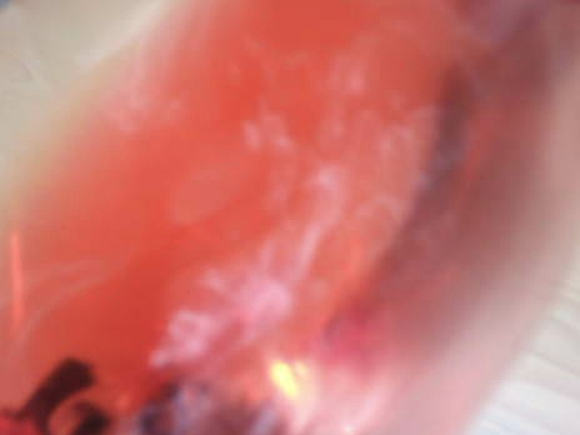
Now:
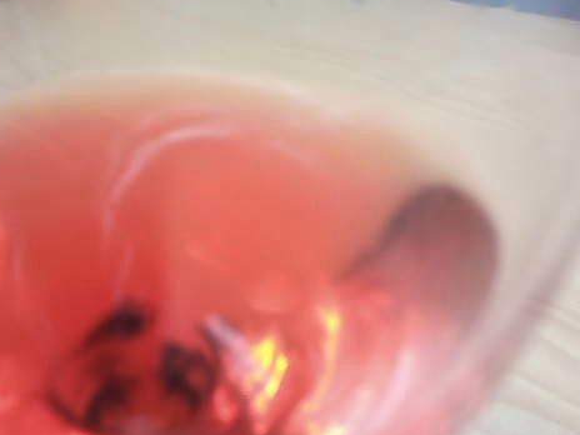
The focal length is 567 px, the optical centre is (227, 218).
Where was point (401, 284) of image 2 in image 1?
[430, 277]
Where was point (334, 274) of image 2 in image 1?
[371, 274]
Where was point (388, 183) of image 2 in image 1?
[409, 173]
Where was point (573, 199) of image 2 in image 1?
out of view
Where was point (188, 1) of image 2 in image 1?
out of view
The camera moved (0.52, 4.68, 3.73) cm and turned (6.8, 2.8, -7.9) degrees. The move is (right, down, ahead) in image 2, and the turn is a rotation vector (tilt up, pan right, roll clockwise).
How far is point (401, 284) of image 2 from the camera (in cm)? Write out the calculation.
In image 1: (430, 277)
Lens distortion: small
Corrected for the turn = (430, 277) rotated by (-6.8, -2.8, 7.9) degrees = (389, 370)
Shift in y = 370 − 284 = 86 px
Pixels from centre = 370 − 218 = 152 px
Depth = (focal length × move down − pixels from centre × move ahead) ÷ shift = (567 × 4.68 − 152 × 3.73) ÷ 86 = (2653.56 − 566.96) ÷ 86 = 2086.6 ÷ 86 = 24.3 cm
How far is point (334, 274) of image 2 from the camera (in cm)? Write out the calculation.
In image 1: (371, 274)
Lens distortion: small
Corrected for the turn = (371, 274) rotated by (-6.8, -2.8, 7.9) degrees = (331, 360)
Shift in y = 360 − 274 = 86 px
Pixels from centre = 360 − 218 = 142 px
Depth = (focal length × move down − pixels from centre × move ahead) ÷ shift = (567 × 4.68 − 142 × 3.73) ÷ 86 = (2653.56 − 529.66) ÷ 86 = 2123.9 ÷ 86 = 24.7 cm
